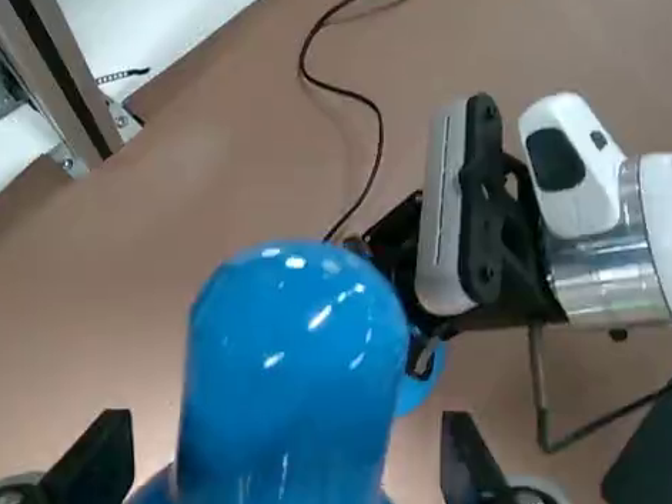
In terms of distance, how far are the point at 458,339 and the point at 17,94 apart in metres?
0.441

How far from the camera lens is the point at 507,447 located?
0.452 meters

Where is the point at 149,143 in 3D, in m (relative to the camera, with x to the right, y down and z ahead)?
(-0.167, -0.097, 0.487)

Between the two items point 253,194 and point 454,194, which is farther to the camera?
point 253,194

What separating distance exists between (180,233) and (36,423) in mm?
182

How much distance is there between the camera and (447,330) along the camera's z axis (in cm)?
31.3

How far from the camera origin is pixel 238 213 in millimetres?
480

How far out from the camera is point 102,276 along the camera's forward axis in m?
0.449

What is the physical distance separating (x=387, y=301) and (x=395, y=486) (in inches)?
13.50

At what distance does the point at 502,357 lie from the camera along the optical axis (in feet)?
1.551

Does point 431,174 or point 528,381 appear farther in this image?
point 528,381

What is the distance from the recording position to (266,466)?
0.127m

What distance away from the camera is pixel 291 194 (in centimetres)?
49.1

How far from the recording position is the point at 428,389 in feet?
1.484

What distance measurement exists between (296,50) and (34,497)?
1.639 feet

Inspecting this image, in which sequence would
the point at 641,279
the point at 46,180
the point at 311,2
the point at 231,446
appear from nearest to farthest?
the point at 231,446, the point at 641,279, the point at 46,180, the point at 311,2

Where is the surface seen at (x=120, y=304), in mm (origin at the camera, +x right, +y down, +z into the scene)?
(-175, 43, 444)

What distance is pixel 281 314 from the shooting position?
126 mm

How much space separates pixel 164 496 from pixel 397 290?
18.6 centimetres

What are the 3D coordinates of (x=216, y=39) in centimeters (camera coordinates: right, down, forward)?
(-11.6, -20.6, 52.8)

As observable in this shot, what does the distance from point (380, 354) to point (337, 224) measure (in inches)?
14.20

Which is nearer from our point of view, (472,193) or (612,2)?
(472,193)

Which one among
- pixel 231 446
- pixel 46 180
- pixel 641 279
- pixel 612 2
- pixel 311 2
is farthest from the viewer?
pixel 612 2
